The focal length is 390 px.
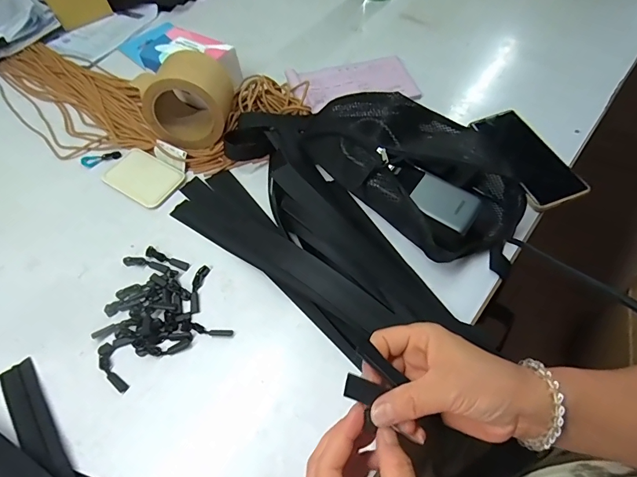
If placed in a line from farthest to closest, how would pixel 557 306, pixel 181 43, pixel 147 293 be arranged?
pixel 557 306 > pixel 181 43 > pixel 147 293

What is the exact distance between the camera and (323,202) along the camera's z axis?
0.459 m

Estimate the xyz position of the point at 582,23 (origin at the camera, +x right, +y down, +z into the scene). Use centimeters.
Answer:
(66.3, -54.0, 98.2)

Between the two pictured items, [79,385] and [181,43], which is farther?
[181,43]

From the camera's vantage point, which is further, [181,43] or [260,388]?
[181,43]

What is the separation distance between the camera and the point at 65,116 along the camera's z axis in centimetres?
61.1

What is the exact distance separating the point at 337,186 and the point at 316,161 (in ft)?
0.155

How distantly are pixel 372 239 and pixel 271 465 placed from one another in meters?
0.254

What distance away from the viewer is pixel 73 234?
49.6 cm

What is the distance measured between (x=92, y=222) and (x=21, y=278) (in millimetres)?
100

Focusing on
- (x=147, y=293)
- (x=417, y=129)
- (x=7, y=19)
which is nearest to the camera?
(x=147, y=293)

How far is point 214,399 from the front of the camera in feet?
1.264

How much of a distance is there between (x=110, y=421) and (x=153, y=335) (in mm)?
86

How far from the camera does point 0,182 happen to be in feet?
1.785

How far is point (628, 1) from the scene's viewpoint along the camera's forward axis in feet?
2.843

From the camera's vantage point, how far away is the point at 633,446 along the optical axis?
0.962 ft

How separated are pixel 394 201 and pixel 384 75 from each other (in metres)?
0.275

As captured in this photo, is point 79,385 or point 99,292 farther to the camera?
point 99,292

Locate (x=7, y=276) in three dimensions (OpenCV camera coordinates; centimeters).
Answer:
(-37.4, 4.6, 47.0)

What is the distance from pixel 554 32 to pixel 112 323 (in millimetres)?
1231

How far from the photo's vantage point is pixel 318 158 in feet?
1.712

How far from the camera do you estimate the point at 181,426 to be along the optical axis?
375 mm

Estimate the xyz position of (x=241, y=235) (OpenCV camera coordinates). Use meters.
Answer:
(-0.092, -0.003, 0.467)
